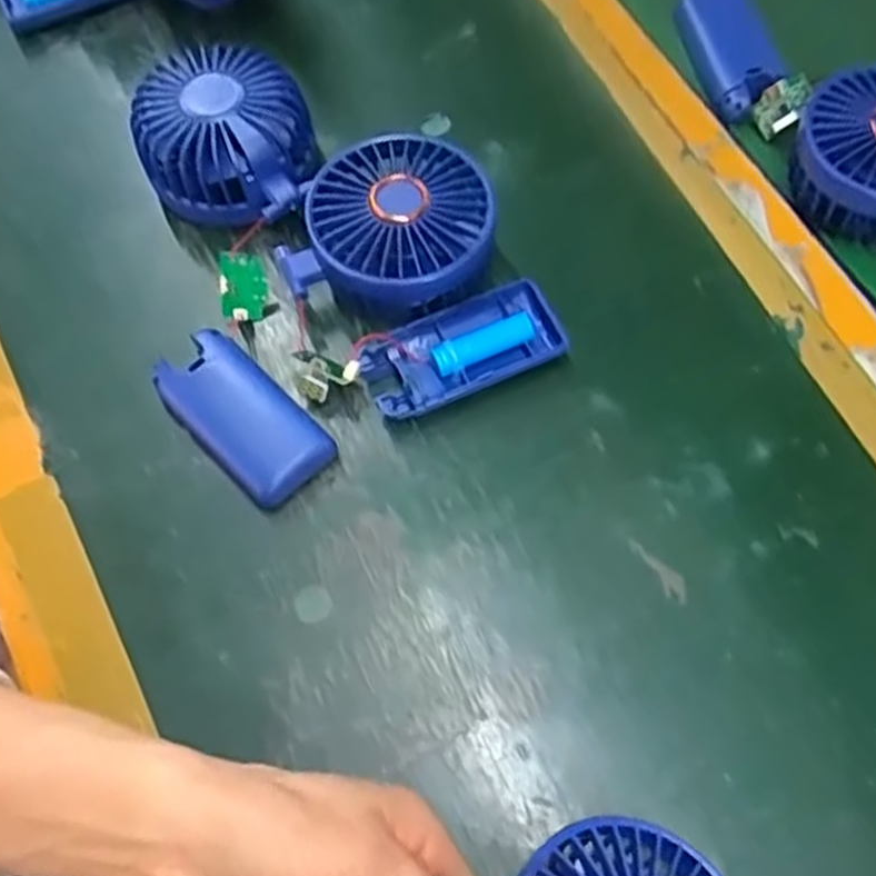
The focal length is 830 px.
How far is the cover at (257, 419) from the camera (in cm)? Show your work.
Opposite edges: (159, 362), (291, 498)
Actual span ≈ 8.6 cm
Apparent span = √((291 - 159)² + (498 - 362)²) = 190 px
Distance = focal length · actual span / apparent span = 830 · 8.6 / 190 = 37.6 cm
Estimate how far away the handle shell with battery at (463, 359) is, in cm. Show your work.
Opposite edges: (368, 390), (553, 311)
Actual span ≈ 9.5 cm
Apparent span = √((553 - 368)² + (390 - 311)²) = 201 px
Distance = focal length · actual span / apparent span = 830 · 9.5 / 201 = 39.2 cm
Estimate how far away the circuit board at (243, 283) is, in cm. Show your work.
Opposite edges: (243, 252), (243, 322)
Actual span ≈ 3.4 cm
Apparent span = 322 - 252 = 70 px
Distance = focal length · actual span / apparent span = 830 · 3.4 / 70 = 40.3 cm
